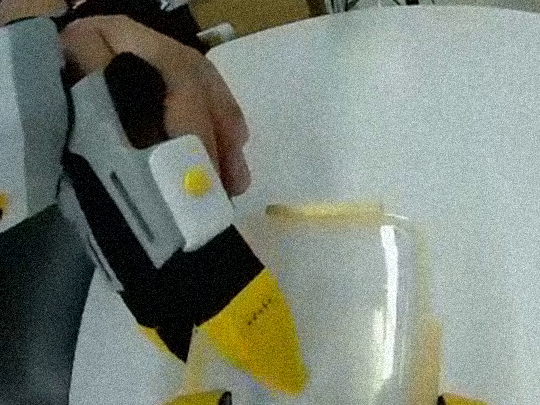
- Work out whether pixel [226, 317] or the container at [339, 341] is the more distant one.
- the container at [339, 341]
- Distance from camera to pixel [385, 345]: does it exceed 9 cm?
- yes
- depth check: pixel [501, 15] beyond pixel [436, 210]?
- yes
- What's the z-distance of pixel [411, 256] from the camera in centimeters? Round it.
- 19 cm
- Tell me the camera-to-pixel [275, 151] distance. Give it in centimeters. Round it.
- 31 cm
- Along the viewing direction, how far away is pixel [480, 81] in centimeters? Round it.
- 27 cm
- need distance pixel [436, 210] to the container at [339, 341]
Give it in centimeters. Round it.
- 12 cm
